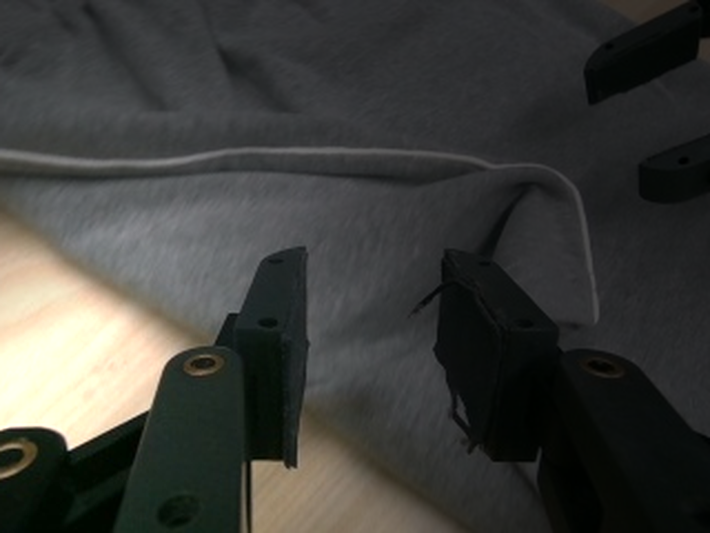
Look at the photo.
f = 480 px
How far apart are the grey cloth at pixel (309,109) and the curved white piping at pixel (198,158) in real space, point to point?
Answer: About 0.056 m
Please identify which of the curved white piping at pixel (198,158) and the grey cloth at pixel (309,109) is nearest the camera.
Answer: The curved white piping
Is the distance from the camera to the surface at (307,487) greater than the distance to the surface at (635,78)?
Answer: No
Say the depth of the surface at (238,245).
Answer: About 0.162 m
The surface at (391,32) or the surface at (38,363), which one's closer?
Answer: The surface at (38,363)
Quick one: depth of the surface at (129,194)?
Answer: About 0.166 m
